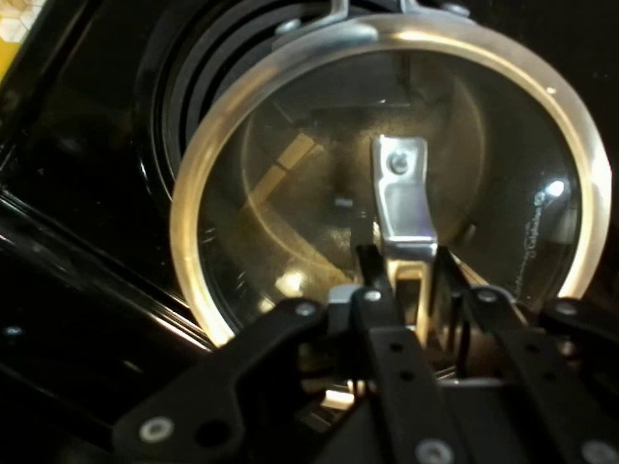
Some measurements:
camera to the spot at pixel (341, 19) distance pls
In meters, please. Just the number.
0.176
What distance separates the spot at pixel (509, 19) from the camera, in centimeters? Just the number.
27.1
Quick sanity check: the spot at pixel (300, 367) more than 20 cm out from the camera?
no
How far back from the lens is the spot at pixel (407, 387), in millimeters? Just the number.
86
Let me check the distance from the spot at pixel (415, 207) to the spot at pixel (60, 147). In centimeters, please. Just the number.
25.2
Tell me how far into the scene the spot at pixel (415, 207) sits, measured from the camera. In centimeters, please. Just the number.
15.9
